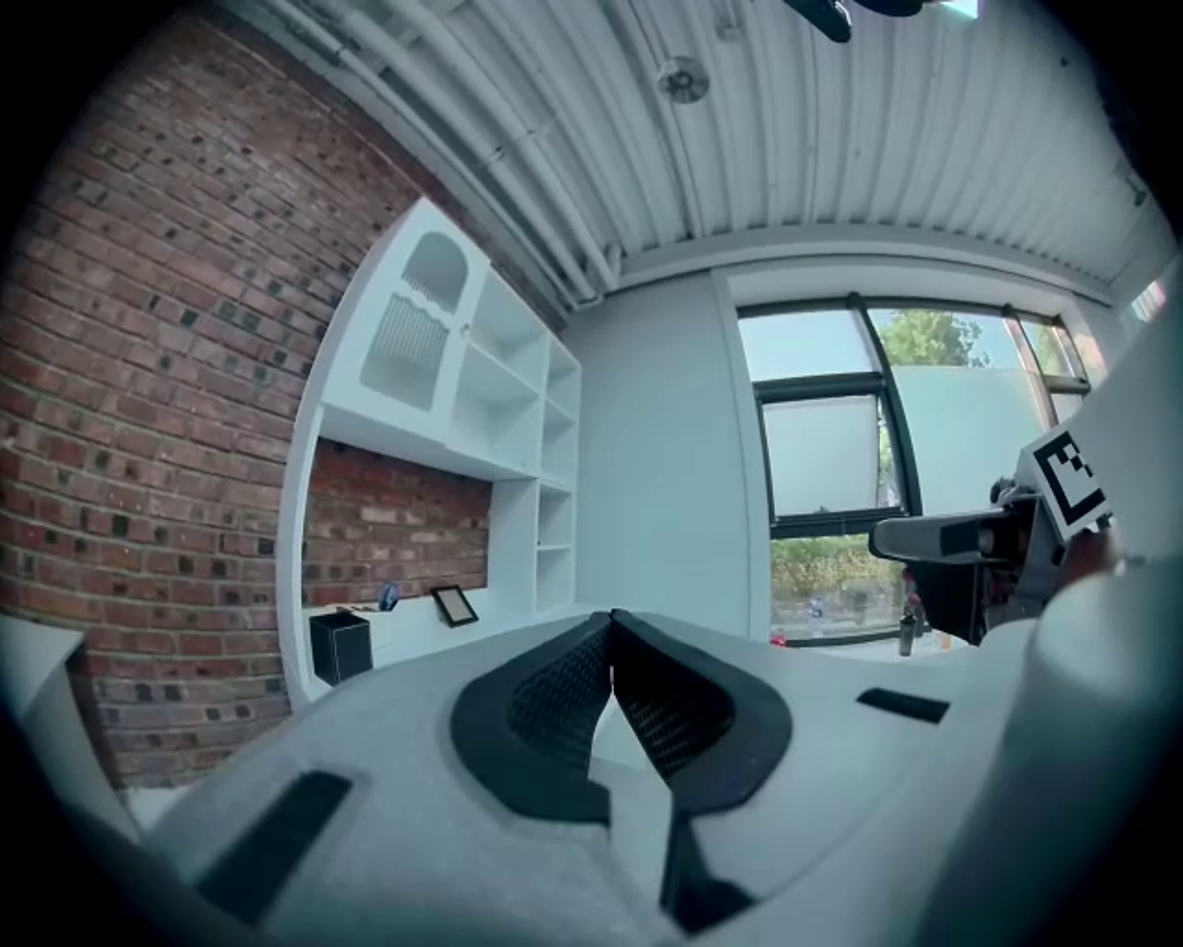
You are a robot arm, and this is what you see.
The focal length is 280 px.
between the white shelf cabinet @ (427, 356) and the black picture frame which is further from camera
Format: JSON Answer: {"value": "black picture frame"}
